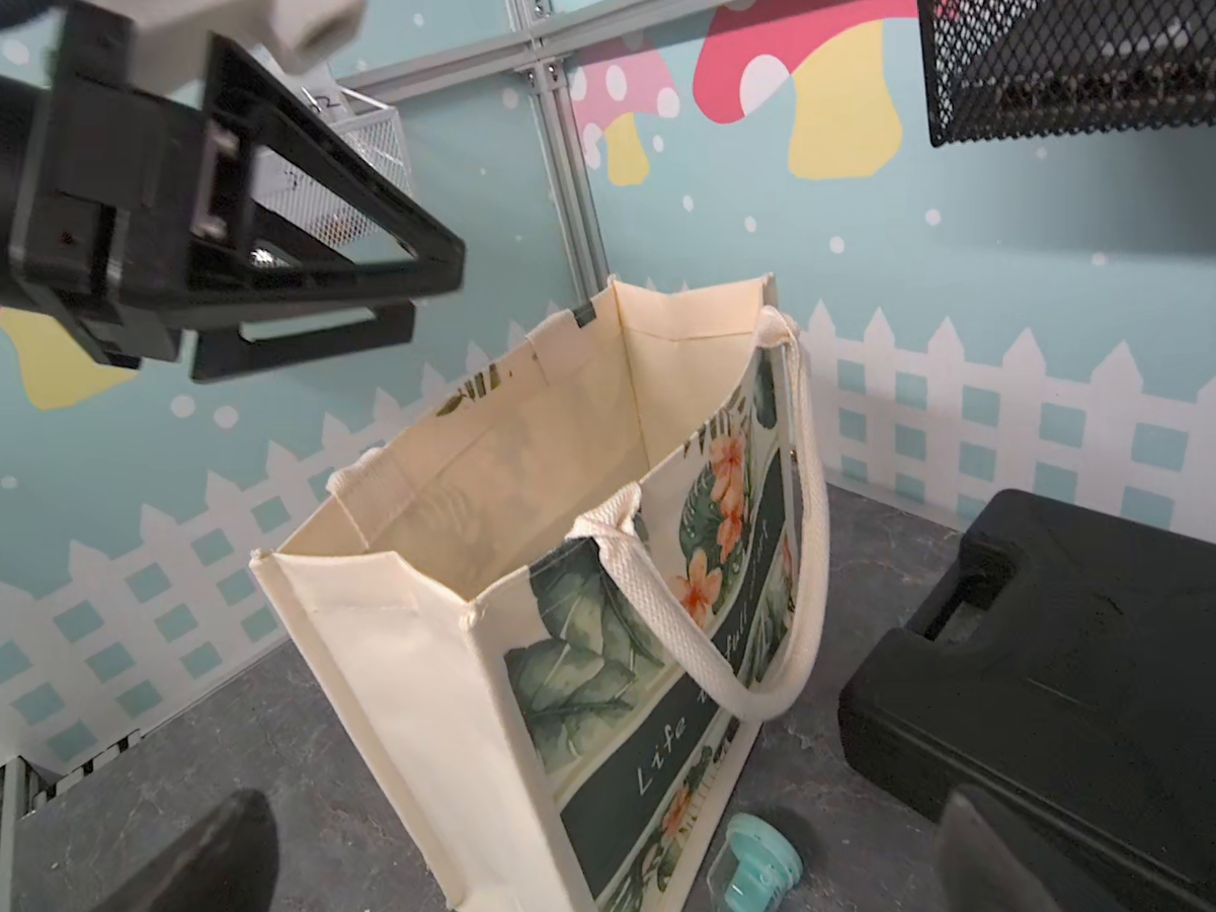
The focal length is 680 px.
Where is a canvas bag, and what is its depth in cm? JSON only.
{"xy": [548, 607], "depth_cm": 26.7}
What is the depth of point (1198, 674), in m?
0.357
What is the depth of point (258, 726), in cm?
58.4
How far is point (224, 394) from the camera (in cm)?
65.8
